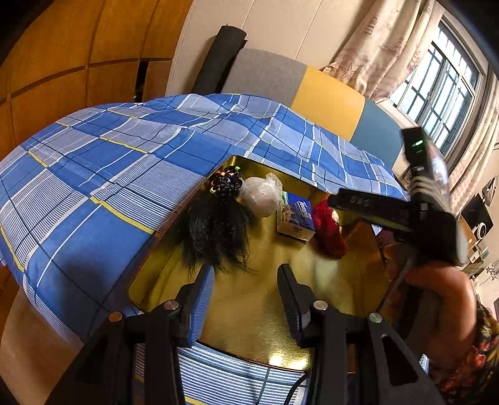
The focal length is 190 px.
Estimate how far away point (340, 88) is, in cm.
77.9
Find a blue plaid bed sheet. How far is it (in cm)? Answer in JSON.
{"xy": [93, 174], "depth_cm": 24.6}
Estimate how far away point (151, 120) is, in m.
0.440
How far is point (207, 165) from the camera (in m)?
0.356
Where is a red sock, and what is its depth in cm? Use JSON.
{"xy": [327, 230], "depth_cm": 27.4}
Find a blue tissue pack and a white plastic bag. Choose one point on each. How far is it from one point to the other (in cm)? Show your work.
Blue tissue pack: pixel (296, 218), depth ~ 26.1 cm
White plastic bag: pixel (261, 196), depth ~ 25.3 cm
Gap in the image plane ~ 5.7 cm
Depth gap = 26.1 - 25.3 = 0.8 cm
Straight-line distance = sqrt(gap in the image plane**2 + depth gap**2) = sqrt(5.7**2 + 0.8**2) = 5.8 cm
